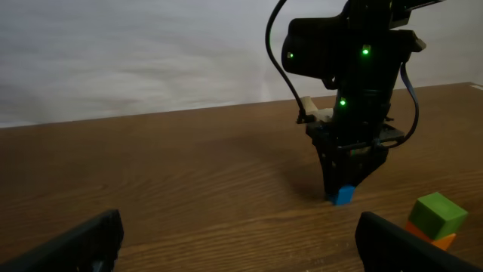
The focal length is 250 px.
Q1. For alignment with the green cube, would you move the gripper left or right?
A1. right

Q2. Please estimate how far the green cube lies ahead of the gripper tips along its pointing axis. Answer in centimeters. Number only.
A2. 9.7

